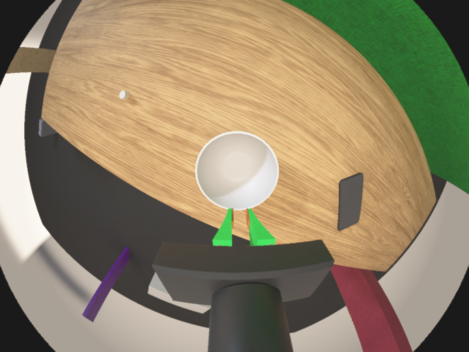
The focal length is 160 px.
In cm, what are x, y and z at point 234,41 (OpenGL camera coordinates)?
(0.1, 24.2, -20.8)

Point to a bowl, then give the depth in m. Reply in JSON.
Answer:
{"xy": [236, 170], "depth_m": 0.291}

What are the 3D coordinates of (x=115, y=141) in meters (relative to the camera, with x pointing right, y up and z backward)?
(-0.275, 0.079, -0.279)

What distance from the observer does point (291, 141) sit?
271 mm

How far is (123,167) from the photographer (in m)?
0.300

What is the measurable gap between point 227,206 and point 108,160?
314mm

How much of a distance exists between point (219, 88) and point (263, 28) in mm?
154

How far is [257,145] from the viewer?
255 mm

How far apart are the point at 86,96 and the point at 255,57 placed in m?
0.422

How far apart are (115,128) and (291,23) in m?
0.434

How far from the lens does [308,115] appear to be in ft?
0.829

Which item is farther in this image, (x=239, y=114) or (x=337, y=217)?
(x=337, y=217)

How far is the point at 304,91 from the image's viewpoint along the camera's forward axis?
0.776ft

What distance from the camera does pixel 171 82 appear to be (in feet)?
0.779

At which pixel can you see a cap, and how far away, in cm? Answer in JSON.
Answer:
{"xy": [123, 94], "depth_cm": 22.9}

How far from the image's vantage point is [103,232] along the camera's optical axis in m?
1.499

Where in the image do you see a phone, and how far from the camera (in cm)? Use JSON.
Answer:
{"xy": [349, 201], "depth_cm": 30.4}

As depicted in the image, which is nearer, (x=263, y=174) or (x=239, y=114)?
(x=239, y=114)

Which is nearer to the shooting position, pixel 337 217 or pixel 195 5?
pixel 195 5

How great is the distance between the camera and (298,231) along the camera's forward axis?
0.346m
